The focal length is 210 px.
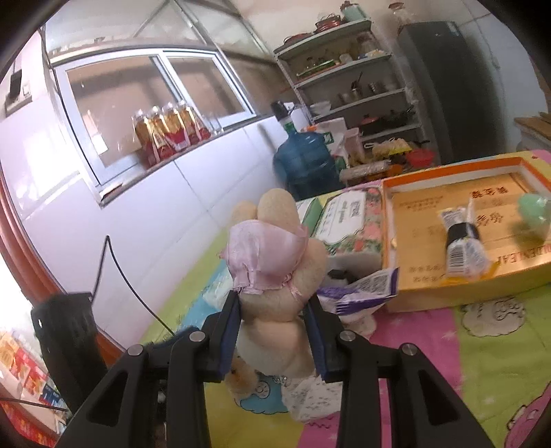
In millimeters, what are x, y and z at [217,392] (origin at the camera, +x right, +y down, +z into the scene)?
(-62, 168, 185)

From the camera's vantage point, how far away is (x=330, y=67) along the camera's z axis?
1.332 metres

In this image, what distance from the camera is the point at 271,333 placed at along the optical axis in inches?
3.77

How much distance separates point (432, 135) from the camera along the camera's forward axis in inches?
58.44

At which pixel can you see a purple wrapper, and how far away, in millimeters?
(362,289), 156 millimeters

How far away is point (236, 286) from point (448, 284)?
0.156 m

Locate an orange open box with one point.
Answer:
[464,234]

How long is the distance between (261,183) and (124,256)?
0.640m

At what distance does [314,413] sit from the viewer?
109 millimetres

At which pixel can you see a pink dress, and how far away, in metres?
(275, 261), 0.096 metres

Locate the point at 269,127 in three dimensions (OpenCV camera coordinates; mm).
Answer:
(-23, -630, 1053)

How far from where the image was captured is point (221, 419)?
152 millimetres

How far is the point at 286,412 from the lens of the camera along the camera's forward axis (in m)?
0.139

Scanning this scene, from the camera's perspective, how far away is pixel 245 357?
105mm

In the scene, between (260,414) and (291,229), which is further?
(260,414)

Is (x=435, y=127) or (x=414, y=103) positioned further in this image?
(x=435, y=127)

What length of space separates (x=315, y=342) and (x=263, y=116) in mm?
1221

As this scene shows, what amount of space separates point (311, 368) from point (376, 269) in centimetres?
12.0

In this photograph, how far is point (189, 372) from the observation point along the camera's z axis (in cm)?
5.4

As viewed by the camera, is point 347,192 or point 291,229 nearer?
point 291,229
